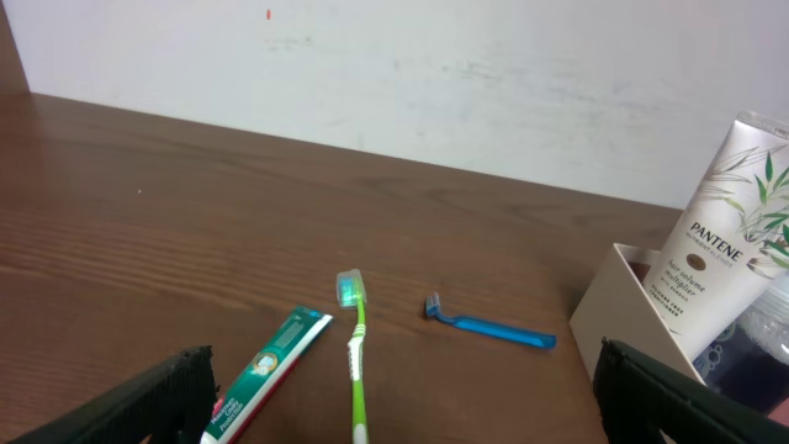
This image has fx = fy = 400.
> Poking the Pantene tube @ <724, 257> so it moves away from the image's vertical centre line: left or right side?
Left.
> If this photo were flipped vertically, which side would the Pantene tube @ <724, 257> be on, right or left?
Right.
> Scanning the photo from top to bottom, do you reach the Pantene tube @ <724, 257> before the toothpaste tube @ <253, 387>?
Yes.
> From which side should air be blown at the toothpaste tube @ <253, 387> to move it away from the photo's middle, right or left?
Right.
